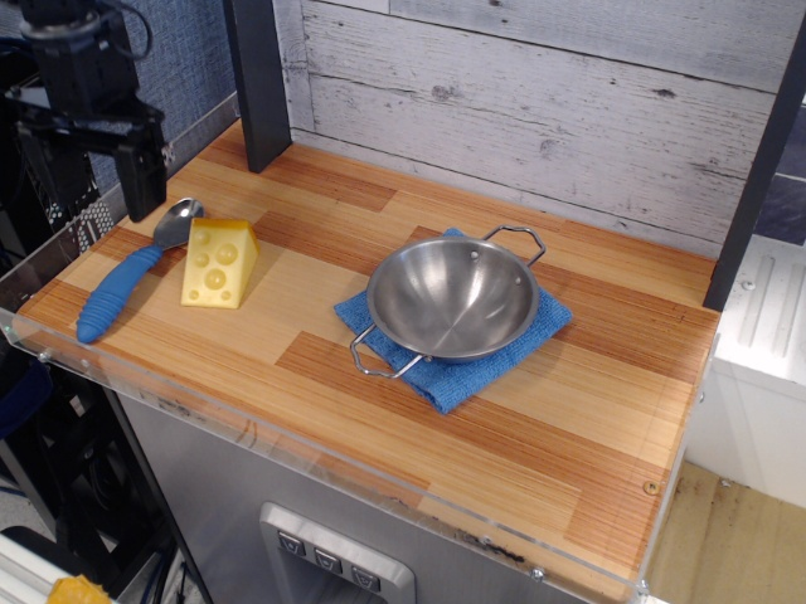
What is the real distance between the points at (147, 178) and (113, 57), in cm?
6.8
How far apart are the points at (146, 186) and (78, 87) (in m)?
0.07
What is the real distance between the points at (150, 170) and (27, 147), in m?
0.08
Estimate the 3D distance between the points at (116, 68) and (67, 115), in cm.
3.8
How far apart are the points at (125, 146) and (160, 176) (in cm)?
3.7
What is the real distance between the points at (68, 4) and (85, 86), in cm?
4.1
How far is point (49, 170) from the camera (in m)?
0.45
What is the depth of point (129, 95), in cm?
43.5
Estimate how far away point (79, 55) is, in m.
0.40
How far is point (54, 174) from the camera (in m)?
0.45
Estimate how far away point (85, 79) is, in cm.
40.5
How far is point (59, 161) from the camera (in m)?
0.46
